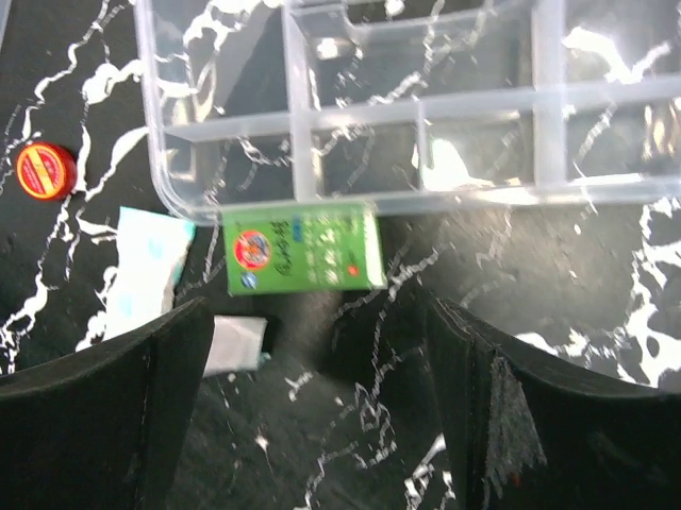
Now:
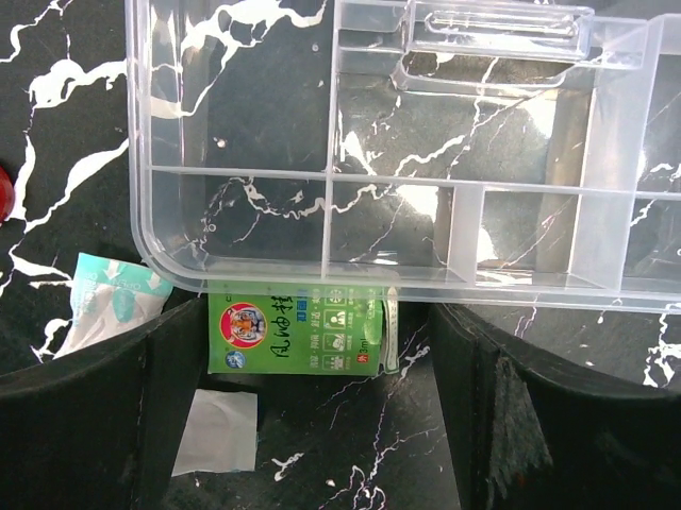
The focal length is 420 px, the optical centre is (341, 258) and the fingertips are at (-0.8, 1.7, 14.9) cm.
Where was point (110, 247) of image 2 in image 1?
[146, 204]
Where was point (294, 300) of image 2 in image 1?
[290, 224]
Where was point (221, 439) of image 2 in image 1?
[234, 349]
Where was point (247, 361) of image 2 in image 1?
[258, 281]
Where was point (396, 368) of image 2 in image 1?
[384, 284]
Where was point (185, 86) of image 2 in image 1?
[192, 70]
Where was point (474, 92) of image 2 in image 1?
[421, 32]
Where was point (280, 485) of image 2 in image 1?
[295, 404]
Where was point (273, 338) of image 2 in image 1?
[277, 258]
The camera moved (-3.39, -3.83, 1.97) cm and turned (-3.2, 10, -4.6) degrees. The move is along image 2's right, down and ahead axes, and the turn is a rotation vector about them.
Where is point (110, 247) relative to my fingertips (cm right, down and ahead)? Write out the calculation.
In image 1: (146, 204)
Lens distortion: small
With the camera's turn undone = (146, 204) rotated by (3.2, -10, 4.6) degrees = (52, 152)
Disparity in y = 152 - 247 = -95 px
Pixels from centre = 152 - 258 = -106 px
Depth = (focal length * move down - pixels from centre * move ahead) / disparity = (420 * (-3.83) - (-106) * 1.97) / (-95) = (-1608.6 - (-208.82)) / (-95) = -1399.78 / (-95) = 14.7 cm
Right of the camera = (x - centre x) * depth / focal length = (110 - 341) * 14.7 / 420 = -8.1 cm
Down from the camera = (y - centre y) * depth / focal length = (247 - 258) * 14.7 / 420 = -0.4 cm
Offset = (right, down, depth) - fingertips = (-8.1, -0.4, 14.7) - (-0.8, 1.7, 14.9) = (-7.3, -2.1, -0.2) cm
Is that point where the fingertips would close? no
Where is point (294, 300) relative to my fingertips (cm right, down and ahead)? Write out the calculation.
In image 1: (290, 224)
Lens distortion: small
With the camera's turn undone = (290, 224) rotated by (3.2, -10, 4.6) degrees = (217, 191)
Disparity in y = 191 - 300 = -109 px
Pixels from centre = 191 - 258 = -67 px
Depth = (focal length * move down - pixels from centre * move ahead) / disparity = (420 * (-3.83) - (-67) * 1.97) / (-109) = (-1608.6 - (-131.99)) / (-109) = -1476.61 / (-109) = 13.5 cm
Right of the camera = (x - centre x) * depth / focal length = (294 - 341) * 13.5 / 420 = -1.5 cm
Down from the camera = (y - centre y) * depth / focal length = (300 - 258) * 13.5 / 420 = 1.4 cm
Offset = (right, down, depth) - fingertips = (-1.5, 1.4, 13.5) - (-0.8, 1.7, 14.9) = (-0.7, -0.3, -1.4) cm
Is that point where the fingertips would close? maybe
